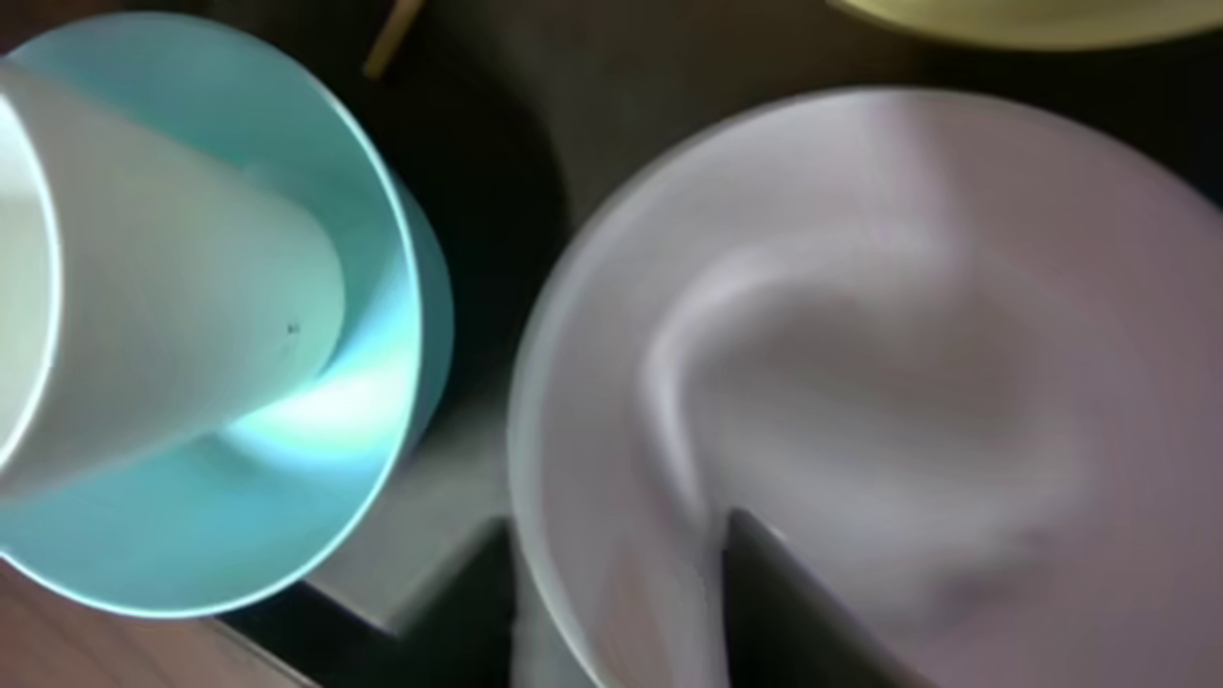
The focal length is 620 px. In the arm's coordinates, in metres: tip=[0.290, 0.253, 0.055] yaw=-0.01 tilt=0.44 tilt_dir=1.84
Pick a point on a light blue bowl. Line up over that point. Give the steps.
Light blue bowl: at (176, 536)
Where the gripper would land: (638, 478)
Gap right in the image: about -0.107 m
Gap up in the image: about -0.012 m
Image right, in the arm's axes = (cos(yaw), sin(yaw)) = (cos(-0.01), sin(-0.01)) = (1.000, -0.010)
Image up, in the arm's axes = (-sin(yaw), cos(yaw)) = (0.010, 1.000)
Move = gap right * image right + gap up * image up = -0.107 * (1.000, -0.010) + (-0.012) * (0.010, 1.000) = (-0.107, -0.011) m
Goal = tip + move = (0.290, 0.253) + (-0.107, -0.011) = (0.183, 0.242) m
Length of the move = sqrt((-0.107)^2 + (-0.011)^2) = 0.108 m
Already lined up (within 0.02 m)? 0.108 >= 0.02, so no
